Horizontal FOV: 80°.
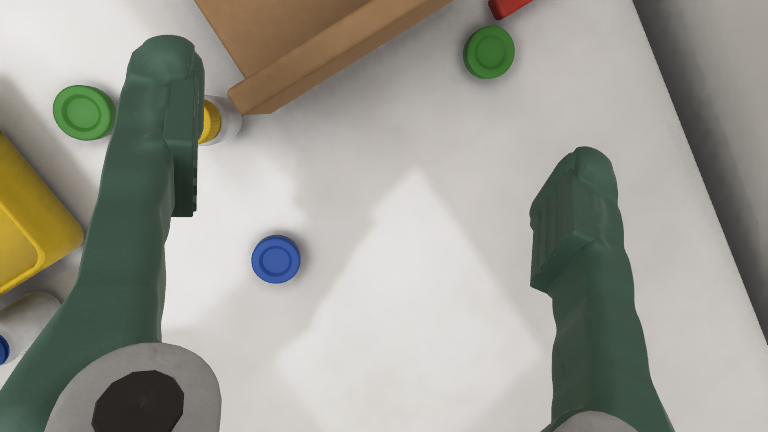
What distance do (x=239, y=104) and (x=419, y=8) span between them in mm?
72

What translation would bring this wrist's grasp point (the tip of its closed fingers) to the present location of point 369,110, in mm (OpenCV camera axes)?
(-10, -43, 150)

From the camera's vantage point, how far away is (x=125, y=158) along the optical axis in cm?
8.5

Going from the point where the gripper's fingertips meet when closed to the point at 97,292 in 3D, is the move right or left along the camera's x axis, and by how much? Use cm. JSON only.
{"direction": "left", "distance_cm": 4.1}

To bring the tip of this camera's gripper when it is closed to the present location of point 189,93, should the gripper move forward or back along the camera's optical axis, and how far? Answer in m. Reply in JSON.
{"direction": "back", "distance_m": 0.031}

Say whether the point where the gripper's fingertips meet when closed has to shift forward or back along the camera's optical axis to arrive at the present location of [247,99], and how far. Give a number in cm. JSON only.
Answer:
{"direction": "forward", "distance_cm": 2.2}

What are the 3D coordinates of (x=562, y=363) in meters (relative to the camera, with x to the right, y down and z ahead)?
(0.037, 0.030, 0.094)

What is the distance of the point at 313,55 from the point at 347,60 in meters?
0.044

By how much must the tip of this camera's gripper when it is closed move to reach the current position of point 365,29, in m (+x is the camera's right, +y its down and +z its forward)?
(-0.007, -0.040, 0.022)

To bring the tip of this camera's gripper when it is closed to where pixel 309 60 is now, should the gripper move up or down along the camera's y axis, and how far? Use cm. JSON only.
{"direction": "up", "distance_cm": 3.0}

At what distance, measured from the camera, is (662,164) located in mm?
317

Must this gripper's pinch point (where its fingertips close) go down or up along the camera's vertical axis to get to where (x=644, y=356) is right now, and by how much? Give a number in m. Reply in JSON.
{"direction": "down", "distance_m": 0.049}

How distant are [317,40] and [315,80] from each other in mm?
44

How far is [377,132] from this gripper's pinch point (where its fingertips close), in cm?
15.7

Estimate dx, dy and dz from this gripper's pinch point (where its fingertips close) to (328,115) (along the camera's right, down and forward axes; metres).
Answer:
(-0.035, -0.039, 0.148)

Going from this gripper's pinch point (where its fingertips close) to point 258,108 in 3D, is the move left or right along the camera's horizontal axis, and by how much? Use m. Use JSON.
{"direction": "left", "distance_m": 0.046}

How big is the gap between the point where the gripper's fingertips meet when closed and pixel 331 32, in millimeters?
48

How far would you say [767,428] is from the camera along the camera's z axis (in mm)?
384

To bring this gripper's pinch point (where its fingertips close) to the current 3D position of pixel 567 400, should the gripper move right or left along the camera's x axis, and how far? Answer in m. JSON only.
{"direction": "right", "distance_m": 0.034}

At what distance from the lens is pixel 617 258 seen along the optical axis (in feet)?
0.345
